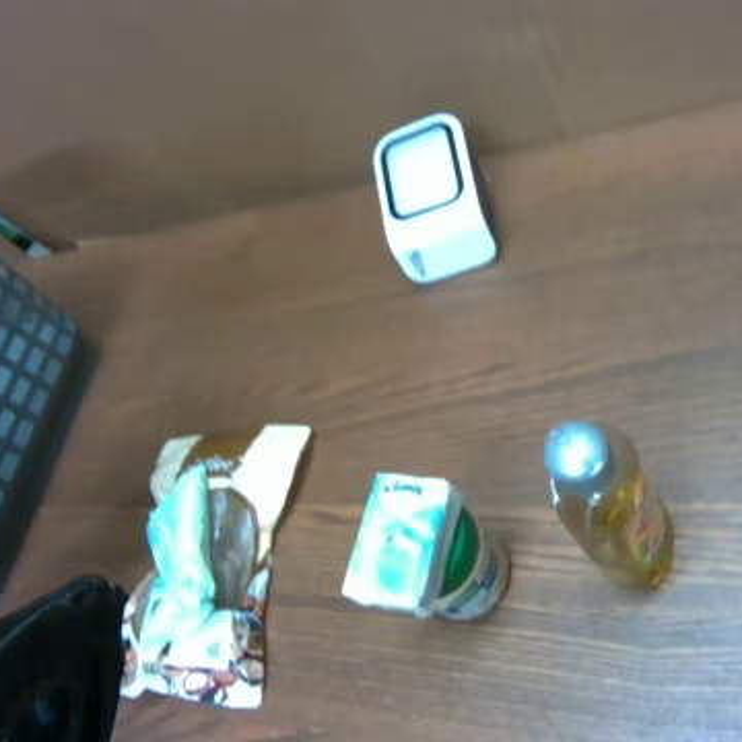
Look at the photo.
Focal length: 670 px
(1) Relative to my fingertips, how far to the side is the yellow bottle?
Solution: 6.9cm to the right
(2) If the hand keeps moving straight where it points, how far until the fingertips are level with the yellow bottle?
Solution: 20.1cm
